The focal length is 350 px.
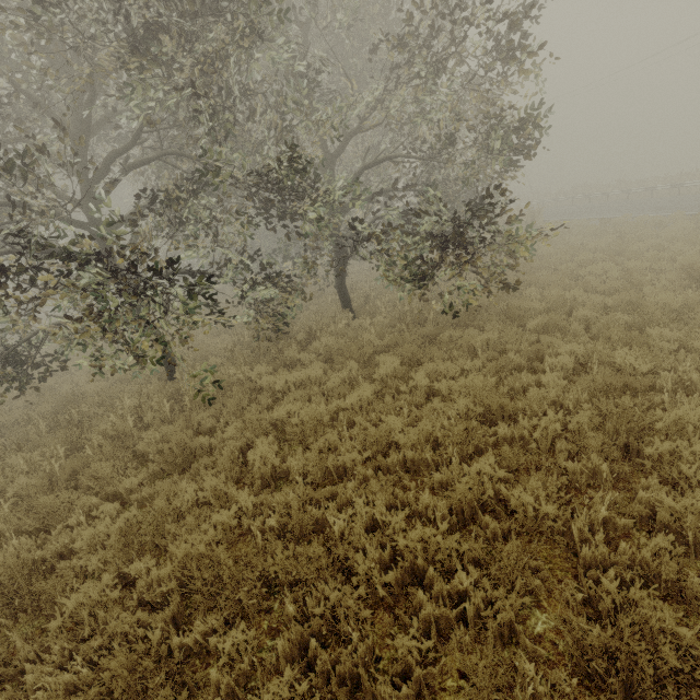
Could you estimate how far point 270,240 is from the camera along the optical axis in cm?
2338

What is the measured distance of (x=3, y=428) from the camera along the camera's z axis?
948cm

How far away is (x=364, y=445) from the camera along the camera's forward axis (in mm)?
5930

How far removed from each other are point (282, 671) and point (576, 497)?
372 centimetres

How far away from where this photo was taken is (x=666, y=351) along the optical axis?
618 centimetres

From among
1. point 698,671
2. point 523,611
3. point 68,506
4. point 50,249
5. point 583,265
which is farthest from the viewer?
point 583,265

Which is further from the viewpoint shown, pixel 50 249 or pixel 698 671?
pixel 50 249

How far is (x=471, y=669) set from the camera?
270 centimetres

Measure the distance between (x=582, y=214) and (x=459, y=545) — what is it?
29.1m

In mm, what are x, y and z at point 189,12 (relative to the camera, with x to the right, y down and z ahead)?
(-2375, -5001, 5188)

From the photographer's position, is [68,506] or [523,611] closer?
[523,611]

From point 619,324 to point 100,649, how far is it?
9.68 m

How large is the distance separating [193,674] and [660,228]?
2214 cm

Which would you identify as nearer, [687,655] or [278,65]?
[687,655]

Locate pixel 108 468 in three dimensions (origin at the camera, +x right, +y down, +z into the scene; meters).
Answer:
(-3.96, 1.95, 5.75)

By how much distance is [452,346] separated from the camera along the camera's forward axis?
329 inches

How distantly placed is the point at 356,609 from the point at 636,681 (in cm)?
206

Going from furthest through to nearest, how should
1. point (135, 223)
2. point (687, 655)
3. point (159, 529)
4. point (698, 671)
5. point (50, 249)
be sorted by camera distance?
point (50, 249) → point (135, 223) → point (159, 529) → point (687, 655) → point (698, 671)

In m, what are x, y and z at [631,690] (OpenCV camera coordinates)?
(1.98, 2.40, 2.46)

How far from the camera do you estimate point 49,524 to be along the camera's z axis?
5.31 m

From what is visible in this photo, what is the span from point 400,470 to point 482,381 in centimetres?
200

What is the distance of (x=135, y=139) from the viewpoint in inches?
310
